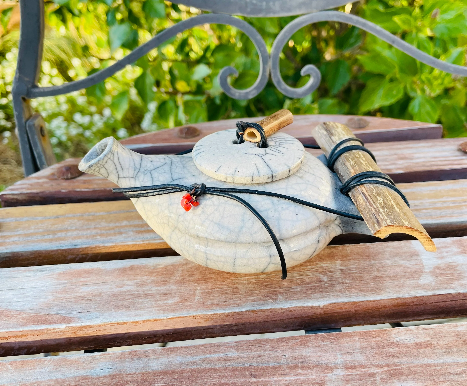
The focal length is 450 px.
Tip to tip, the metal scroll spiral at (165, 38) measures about 23.4 centimetres.
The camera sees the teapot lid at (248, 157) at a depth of 27.2 centimetres.
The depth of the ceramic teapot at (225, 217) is 26.5 centimetres.
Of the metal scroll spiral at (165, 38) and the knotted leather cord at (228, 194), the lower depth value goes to the knotted leather cord.
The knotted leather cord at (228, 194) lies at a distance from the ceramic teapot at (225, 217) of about 1.3 centimetres.
